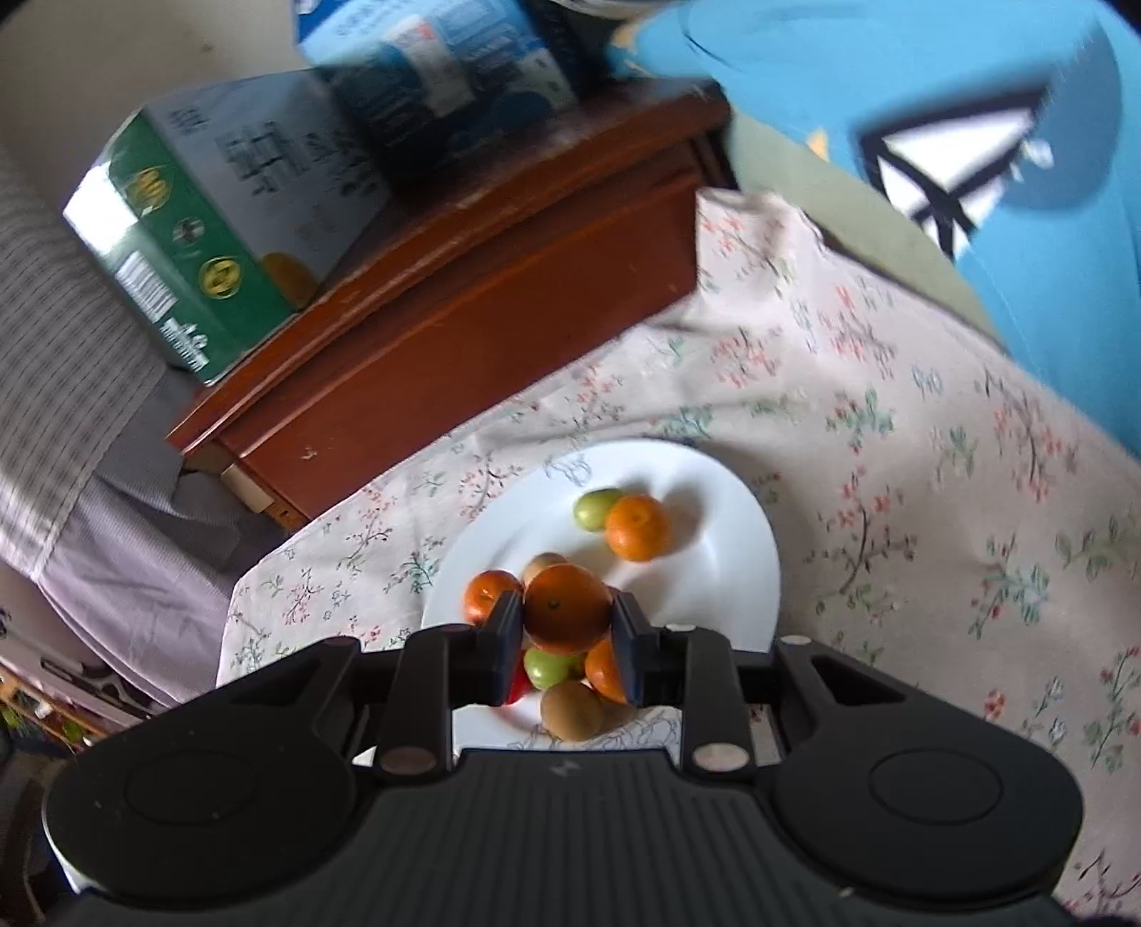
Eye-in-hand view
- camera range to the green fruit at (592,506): 0.287 metres
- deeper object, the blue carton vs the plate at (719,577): the blue carton
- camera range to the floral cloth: 0.195 metres
